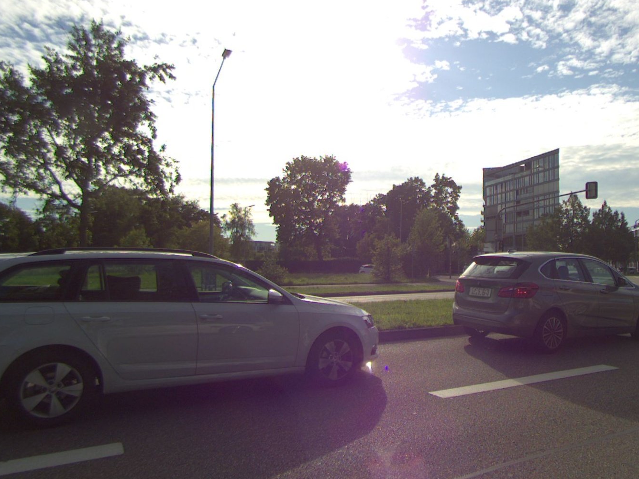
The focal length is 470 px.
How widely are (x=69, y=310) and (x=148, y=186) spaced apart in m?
19.2

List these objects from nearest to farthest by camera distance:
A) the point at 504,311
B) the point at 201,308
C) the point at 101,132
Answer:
the point at 201,308
the point at 504,311
the point at 101,132

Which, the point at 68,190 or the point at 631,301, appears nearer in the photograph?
the point at 631,301

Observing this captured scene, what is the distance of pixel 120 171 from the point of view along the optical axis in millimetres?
21095

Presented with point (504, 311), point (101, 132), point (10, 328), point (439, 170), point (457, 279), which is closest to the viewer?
point (10, 328)

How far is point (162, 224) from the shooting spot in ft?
272

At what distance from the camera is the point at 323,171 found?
3089 inches

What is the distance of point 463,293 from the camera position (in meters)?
7.62

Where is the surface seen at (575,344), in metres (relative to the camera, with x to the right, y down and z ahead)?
(4.28, 1.68, 7.45)

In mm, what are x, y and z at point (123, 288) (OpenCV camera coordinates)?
(-2036, 493, 5153)

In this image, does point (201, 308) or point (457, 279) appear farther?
point (457, 279)

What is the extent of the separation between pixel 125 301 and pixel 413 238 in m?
37.4

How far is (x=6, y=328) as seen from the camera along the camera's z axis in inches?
159

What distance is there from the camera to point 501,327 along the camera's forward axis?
6945 mm

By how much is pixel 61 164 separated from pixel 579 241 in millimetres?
74275

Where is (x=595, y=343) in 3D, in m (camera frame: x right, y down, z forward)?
(4.69, 1.70, 7.56)

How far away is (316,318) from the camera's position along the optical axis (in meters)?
5.22

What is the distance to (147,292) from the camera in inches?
176

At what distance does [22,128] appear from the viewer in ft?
68.2

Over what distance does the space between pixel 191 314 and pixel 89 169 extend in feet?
65.4

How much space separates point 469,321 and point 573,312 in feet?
5.46

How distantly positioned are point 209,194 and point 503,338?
56.3 feet

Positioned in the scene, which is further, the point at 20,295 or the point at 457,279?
the point at 457,279
